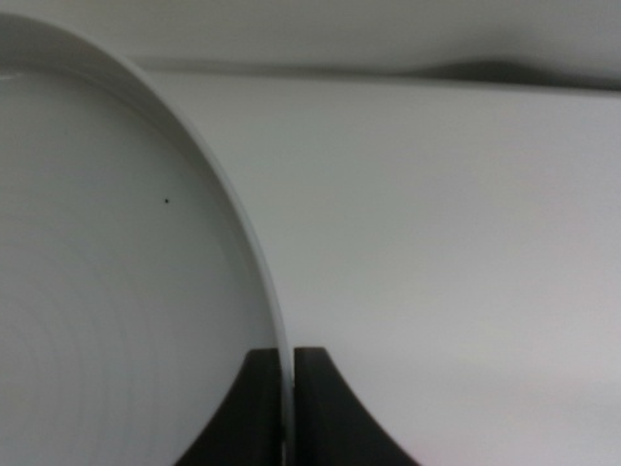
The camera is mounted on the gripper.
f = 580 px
Prompt: What depth does the camera see the spot at (313, 121) at in m? Digits only.
Response: 0.405

Prompt: Which lies at the greater depth: the spot at (577, 124) or the spot at (79, 133)?
Response: spot at (577, 124)

Prompt: How far from the camera would you say the spot at (346, 207) is in m? Digits only.
Response: 0.378

Prompt: Tell me if the spot at (559, 246) is farther away than the spot at (375, 75). Answer yes or no.
Response: No

